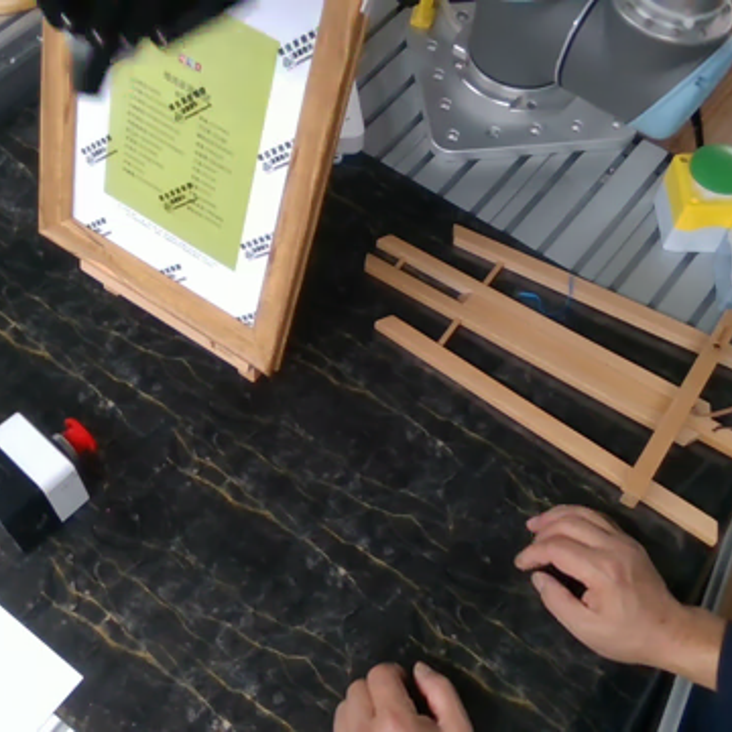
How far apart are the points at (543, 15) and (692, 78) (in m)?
0.154
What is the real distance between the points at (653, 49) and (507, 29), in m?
0.154
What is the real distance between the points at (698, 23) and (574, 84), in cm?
13.4
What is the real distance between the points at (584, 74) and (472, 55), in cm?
14.3
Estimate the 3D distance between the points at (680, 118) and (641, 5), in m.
0.112
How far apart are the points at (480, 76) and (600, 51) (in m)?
0.150
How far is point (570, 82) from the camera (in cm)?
93.2
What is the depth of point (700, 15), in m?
0.820
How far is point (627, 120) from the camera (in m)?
0.925
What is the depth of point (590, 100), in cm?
93.7
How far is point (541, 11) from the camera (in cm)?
90.6
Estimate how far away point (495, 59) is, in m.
0.975
